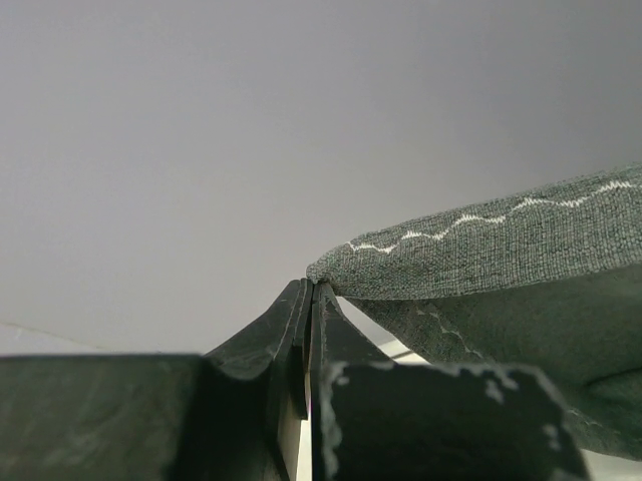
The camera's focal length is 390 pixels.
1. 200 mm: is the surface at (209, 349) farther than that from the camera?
Yes
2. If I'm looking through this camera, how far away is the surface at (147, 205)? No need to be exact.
292 mm
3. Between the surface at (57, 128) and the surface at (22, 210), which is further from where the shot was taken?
The surface at (22, 210)
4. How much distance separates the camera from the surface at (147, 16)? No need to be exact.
193 mm
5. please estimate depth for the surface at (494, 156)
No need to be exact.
308 mm
